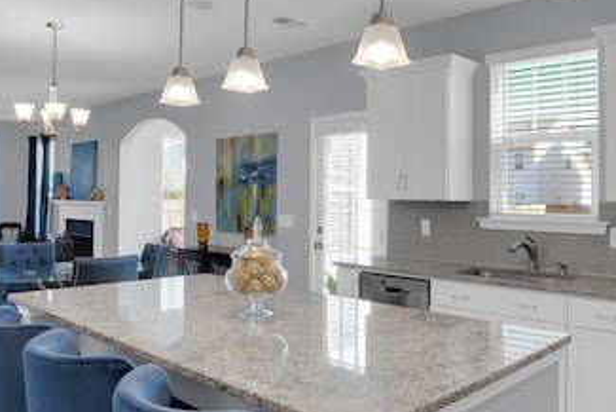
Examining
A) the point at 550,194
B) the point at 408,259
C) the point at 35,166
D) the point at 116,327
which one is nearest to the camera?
the point at 116,327

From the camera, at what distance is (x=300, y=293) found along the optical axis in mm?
2928

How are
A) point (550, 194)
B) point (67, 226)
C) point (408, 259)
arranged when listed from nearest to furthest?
1. point (550, 194)
2. point (408, 259)
3. point (67, 226)

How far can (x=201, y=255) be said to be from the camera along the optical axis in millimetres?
6378

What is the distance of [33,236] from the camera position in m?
11.2

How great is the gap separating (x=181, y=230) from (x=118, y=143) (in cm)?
157

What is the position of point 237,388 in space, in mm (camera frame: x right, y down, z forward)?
(-166, 448, 1525)

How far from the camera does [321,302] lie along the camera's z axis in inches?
104

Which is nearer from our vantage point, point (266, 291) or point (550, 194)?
point (266, 291)

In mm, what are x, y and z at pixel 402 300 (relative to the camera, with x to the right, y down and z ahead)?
(622, 609, 3839)

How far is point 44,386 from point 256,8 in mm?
3227

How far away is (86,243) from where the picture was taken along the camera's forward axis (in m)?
8.99

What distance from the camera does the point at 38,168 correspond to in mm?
12308

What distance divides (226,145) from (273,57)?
115 cm

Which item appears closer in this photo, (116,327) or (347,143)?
(116,327)

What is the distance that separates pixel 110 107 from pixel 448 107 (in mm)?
6057

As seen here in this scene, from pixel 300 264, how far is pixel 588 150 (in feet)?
9.34

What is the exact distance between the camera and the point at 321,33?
197 inches

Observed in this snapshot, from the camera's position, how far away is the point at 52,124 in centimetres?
538

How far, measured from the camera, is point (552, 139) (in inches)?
147

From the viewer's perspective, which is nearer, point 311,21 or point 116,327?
point 116,327

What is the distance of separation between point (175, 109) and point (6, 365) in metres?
5.32

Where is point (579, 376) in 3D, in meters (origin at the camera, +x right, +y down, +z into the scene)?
(1.43, 0.90, 3.02)
